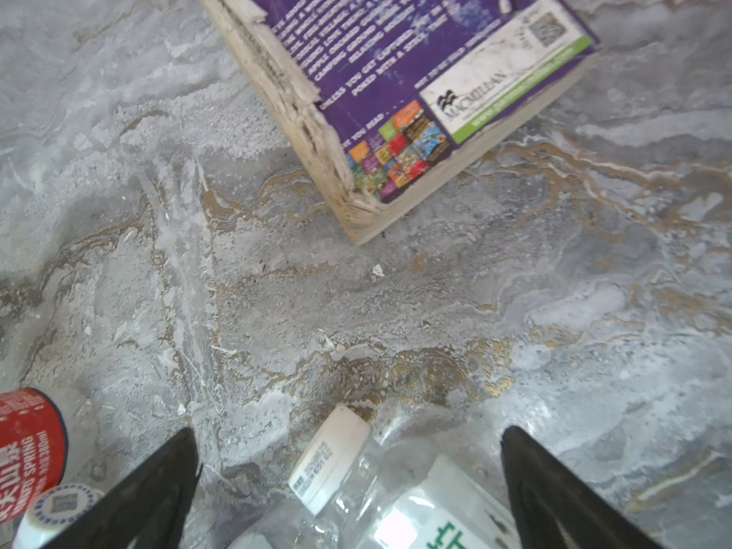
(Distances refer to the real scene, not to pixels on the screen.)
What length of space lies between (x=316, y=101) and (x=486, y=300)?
0.119m

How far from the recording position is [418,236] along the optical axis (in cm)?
16.0

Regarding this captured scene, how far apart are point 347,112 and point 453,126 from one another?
4.7 centimetres

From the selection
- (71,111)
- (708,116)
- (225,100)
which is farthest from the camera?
(71,111)

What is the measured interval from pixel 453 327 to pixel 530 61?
113 millimetres

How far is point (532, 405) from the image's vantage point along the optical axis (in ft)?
0.487

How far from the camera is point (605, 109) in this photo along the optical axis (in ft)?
0.483

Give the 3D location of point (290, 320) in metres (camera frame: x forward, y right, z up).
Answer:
(0.170, -0.043, -0.024)

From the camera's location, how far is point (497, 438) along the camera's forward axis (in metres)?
0.151

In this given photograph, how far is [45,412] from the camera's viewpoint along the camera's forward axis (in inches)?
6.42

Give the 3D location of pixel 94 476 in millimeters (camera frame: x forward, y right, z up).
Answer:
(190, -176, -123)

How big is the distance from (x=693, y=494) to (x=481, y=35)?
0.200 meters

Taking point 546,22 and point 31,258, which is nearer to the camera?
point 546,22

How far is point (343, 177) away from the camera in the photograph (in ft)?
0.423

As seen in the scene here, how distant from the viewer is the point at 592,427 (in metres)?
0.144

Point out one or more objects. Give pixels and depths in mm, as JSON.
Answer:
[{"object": "table", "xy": [405, 309], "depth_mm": 160}, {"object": "frayed purple book", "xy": [405, 71], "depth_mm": 136}]

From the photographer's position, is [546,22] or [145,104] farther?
[145,104]

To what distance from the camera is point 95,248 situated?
195 mm
